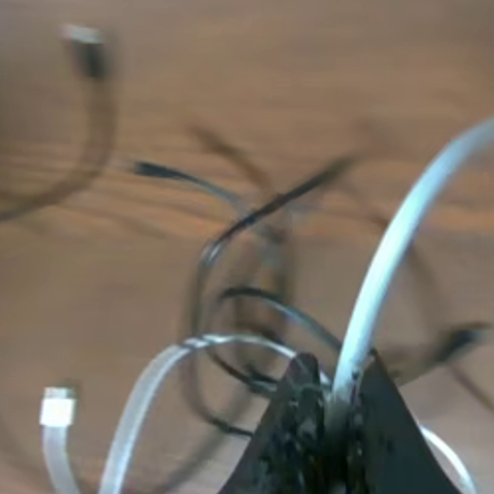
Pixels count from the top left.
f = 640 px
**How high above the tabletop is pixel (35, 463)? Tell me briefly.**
It's 0.0cm up.

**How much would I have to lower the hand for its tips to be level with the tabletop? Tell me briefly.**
The tips are 27.9cm up.

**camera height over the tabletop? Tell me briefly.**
The camera is at 37.6cm.

